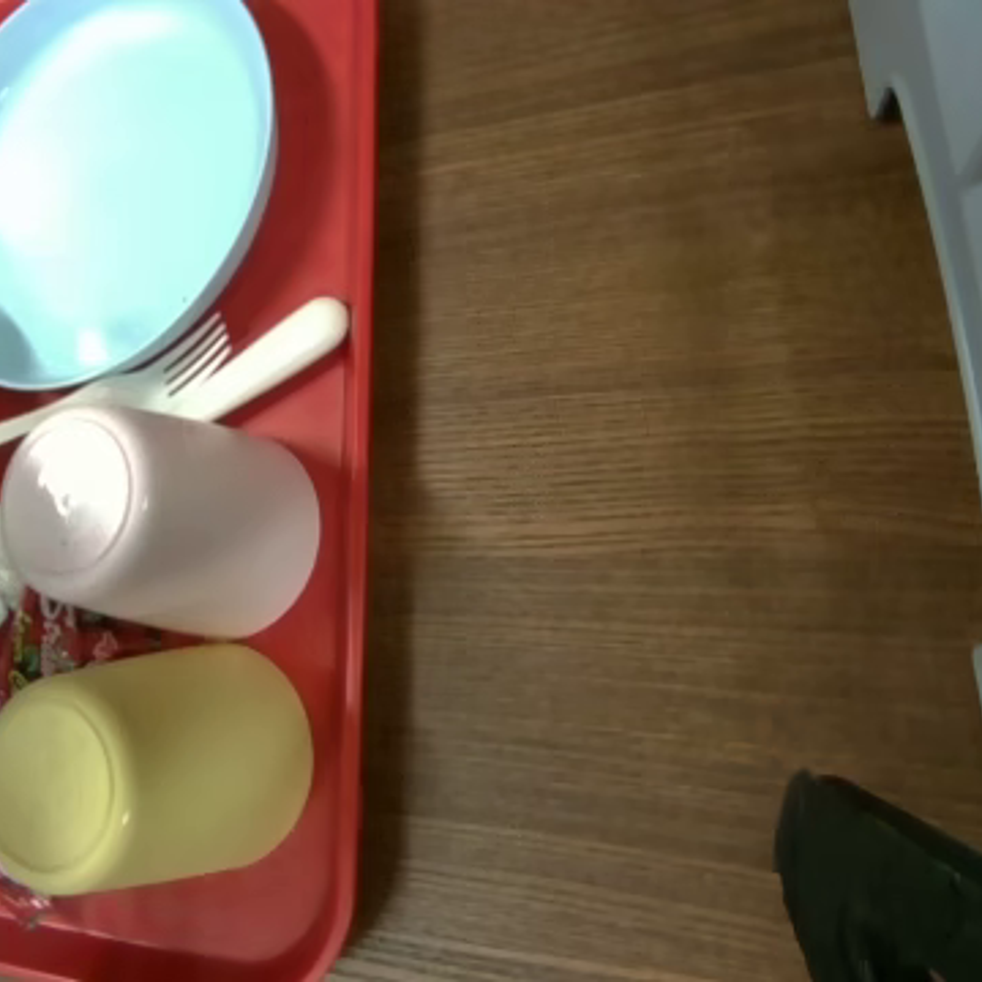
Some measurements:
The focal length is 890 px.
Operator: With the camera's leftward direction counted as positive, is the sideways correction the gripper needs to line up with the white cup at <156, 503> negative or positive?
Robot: positive
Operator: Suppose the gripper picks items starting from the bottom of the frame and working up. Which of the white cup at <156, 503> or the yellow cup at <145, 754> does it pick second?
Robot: the white cup
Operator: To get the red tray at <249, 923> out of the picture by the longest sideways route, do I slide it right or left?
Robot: right
